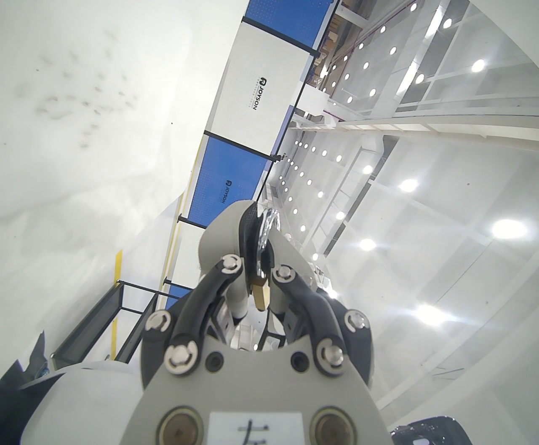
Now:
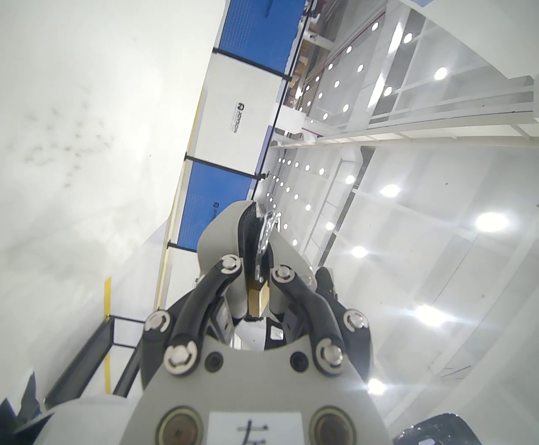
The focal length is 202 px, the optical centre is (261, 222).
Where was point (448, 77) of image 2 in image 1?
[485, 71]
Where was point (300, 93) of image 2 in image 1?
[326, 72]
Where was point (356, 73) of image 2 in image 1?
[388, 56]
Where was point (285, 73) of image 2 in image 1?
[314, 48]
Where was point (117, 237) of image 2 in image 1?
[133, 207]
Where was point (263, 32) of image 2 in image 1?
[293, 2]
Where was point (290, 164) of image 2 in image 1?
[307, 147]
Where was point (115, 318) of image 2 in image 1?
[124, 284]
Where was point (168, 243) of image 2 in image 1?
[179, 217]
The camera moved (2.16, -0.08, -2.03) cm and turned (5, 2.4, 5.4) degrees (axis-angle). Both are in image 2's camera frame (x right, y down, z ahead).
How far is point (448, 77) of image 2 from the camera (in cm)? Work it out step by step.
Match in image 1: (485, 71)
Lens distortion: too large to triangulate
Estimated depth ≈ 369.5 cm
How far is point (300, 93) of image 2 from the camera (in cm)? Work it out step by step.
Match in image 1: (326, 72)
Lens distortion: small
Without the rotation = (326, 72) rotated by (-5, -2.4, -5.4) degrees = (301, 95)
Parallax in y = 95 − 93 = 2 px, too small to triangulate
Estimated depth ≈ 765.6 cm
